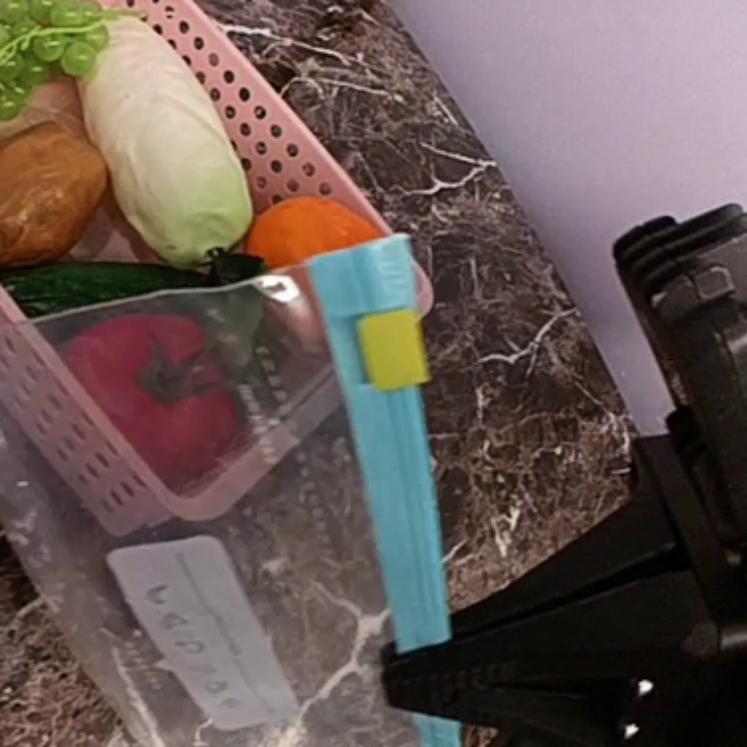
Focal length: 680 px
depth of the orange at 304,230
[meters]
0.311 meters
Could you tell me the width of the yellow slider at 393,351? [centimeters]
1.1 centimeters
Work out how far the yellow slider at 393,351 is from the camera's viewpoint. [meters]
0.116 meters
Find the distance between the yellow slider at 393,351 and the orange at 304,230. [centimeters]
21.7 centimeters
